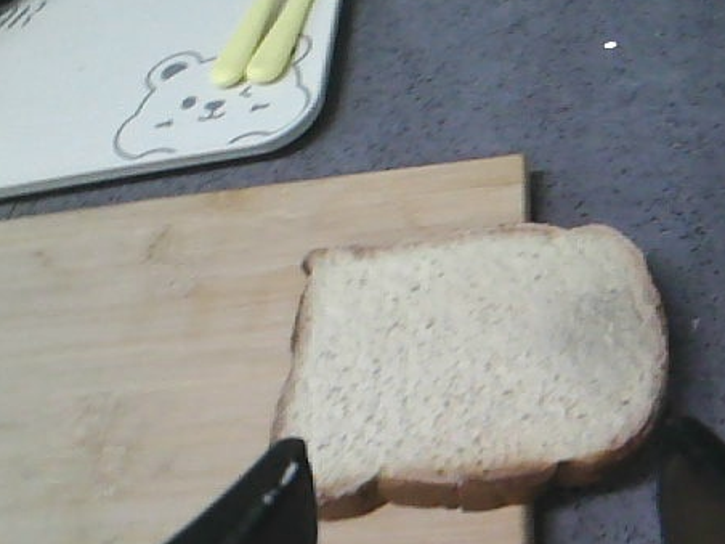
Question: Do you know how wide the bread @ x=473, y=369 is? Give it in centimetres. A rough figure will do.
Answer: My estimate is 14 centimetres.

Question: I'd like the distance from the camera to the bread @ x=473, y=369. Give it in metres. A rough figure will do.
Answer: 0.27 metres, roughly.

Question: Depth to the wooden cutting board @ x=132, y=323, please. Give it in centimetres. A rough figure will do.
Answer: It's 34 centimetres away.

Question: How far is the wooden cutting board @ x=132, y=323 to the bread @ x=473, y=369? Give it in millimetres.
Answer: roughly 163 millimetres

